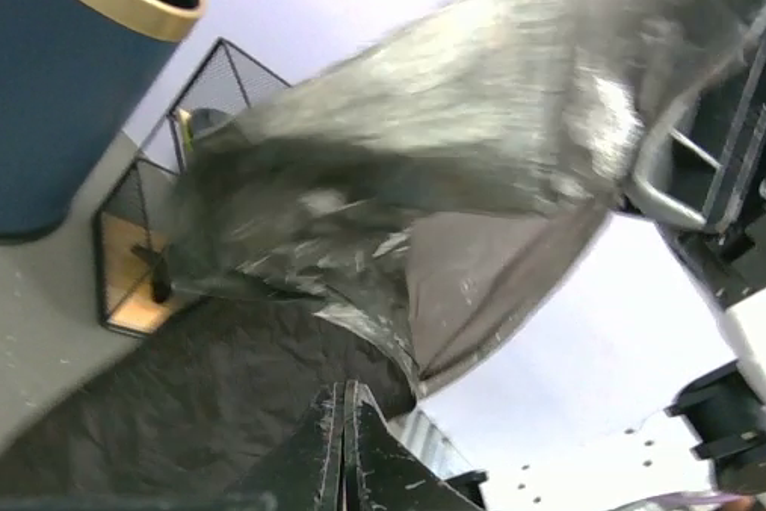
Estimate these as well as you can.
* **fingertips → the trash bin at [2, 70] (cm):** 41.6
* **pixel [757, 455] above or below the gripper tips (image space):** below
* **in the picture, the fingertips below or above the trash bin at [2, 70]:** below
